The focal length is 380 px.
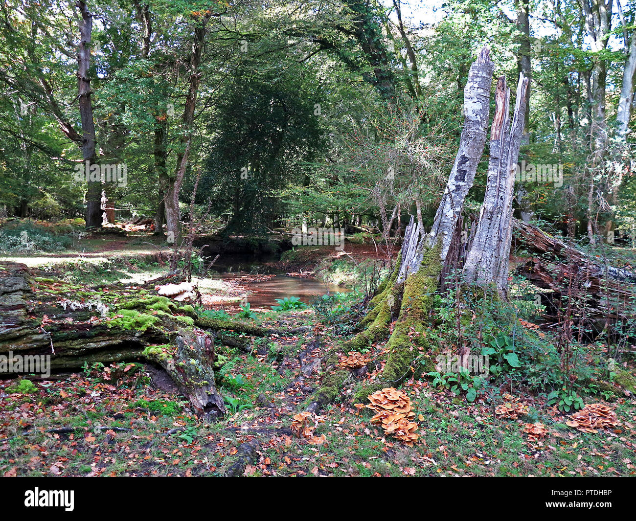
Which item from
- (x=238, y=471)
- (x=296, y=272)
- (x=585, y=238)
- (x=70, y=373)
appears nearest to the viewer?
(x=238, y=471)

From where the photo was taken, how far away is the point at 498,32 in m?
13.5

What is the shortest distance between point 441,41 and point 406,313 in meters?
13.3

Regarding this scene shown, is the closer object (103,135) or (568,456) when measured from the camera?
(568,456)

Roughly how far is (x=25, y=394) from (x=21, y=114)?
17.6 metres

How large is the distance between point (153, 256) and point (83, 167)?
259 inches

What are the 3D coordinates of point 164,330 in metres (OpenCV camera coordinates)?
(-2.02, 0.93, 5.02)

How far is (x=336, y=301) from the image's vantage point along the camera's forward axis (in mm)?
9656

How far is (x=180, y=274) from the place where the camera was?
28.3 ft

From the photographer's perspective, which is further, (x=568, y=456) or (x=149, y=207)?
(x=149, y=207)

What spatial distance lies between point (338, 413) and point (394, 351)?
122 centimetres

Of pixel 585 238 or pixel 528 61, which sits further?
pixel 528 61

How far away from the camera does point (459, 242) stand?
614 centimetres

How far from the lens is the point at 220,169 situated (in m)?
20.6

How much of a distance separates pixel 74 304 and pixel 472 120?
6.45 meters

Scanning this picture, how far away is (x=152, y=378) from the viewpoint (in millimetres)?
4547

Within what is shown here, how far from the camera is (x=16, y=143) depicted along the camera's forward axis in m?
14.9

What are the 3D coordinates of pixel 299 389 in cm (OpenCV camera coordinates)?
(-24, 167, 494)

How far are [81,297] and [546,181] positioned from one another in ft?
53.1

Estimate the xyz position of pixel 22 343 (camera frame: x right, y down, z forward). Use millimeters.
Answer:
(-3180, 889, 4105)

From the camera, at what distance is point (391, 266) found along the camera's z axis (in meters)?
7.04

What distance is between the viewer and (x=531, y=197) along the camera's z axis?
1616 centimetres

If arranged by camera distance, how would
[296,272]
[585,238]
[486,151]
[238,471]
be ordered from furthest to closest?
[296,272]
[486,151]
[585,238]
[238,471]
